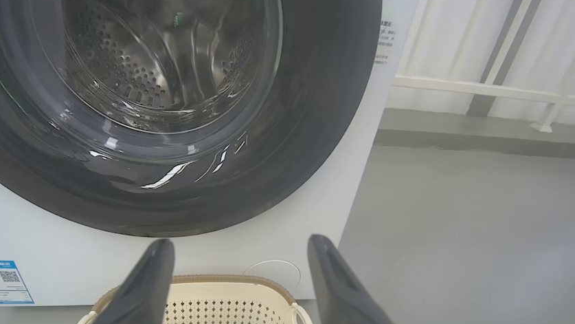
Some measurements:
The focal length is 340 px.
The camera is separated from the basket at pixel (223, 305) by 50.0 centimeters.
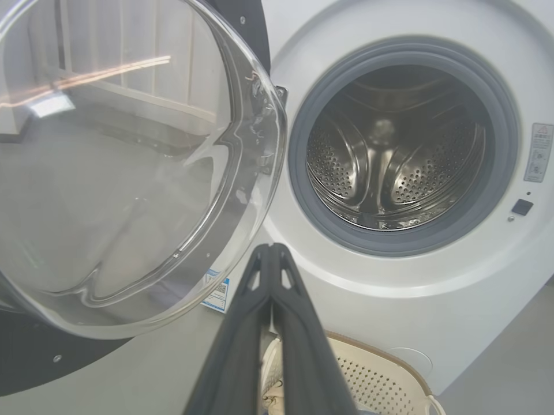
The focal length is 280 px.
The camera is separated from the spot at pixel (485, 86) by 34.3 centimeters.
